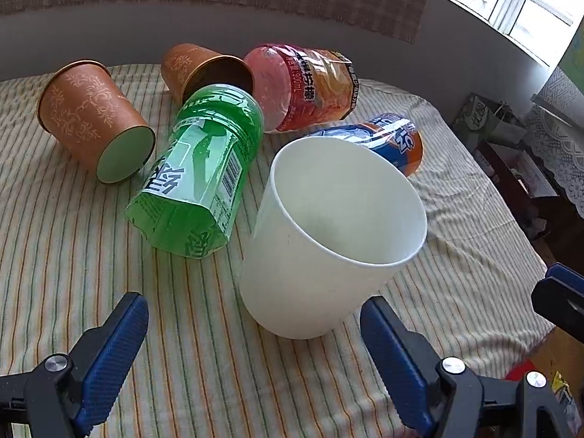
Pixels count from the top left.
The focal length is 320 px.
So in this shot, is the green bottle right or left of the white paper cup? left
Looking at the gripper camera image, is the green bottle narrower than 8.9 centimetres? yes
